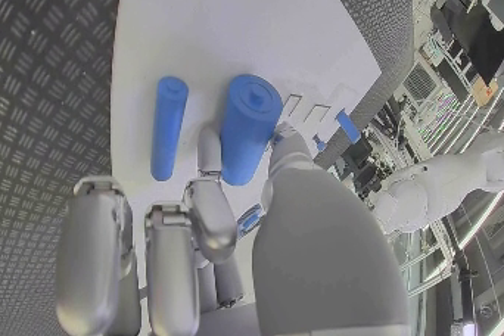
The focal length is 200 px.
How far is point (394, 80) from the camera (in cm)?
41.8
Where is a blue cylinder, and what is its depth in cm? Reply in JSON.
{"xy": [171, 93], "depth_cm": 7.6}
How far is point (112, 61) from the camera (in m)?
0.06
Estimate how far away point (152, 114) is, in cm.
9.1
